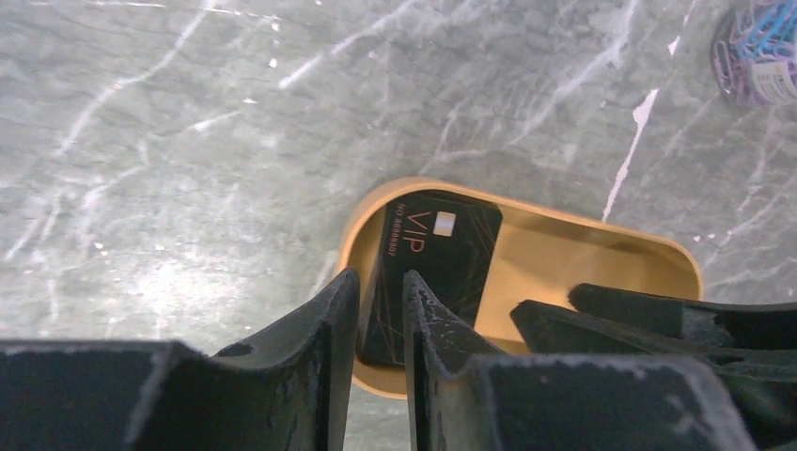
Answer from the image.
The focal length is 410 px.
fingers to the black VIP credit card seen at (441, 225) forward along the gripper's axis (cm)	3.7
the black VIP credit card seen at (441, 225) offset left or right of the fingertips (cm)	right: 2.5
